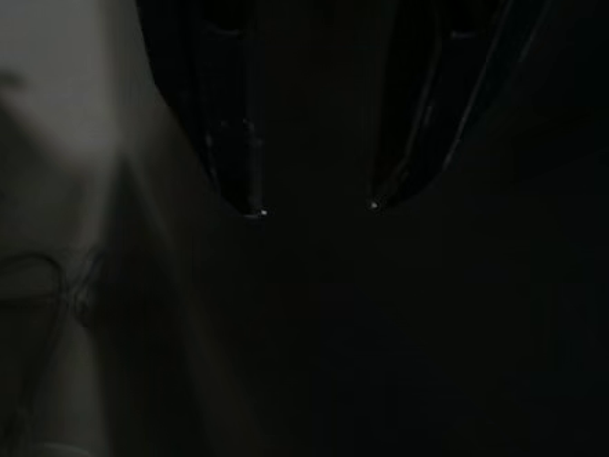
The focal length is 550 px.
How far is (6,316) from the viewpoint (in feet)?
2.348

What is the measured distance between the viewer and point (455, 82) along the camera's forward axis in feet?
0.268

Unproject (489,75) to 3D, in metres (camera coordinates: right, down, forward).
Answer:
(0.026, -0.022, 0.081)

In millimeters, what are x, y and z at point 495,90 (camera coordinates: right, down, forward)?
(28, -20, 84)

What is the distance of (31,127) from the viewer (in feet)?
2.742

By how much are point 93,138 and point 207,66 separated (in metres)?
0.801

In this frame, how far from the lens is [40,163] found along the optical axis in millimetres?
813

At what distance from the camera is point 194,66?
76 mm

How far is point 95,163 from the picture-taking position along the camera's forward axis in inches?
31.42

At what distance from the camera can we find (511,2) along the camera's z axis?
0.244ft

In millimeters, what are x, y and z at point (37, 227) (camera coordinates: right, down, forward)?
(-389, -2, 774)

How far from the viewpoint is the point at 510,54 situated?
0.257ft

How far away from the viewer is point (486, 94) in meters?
0.084
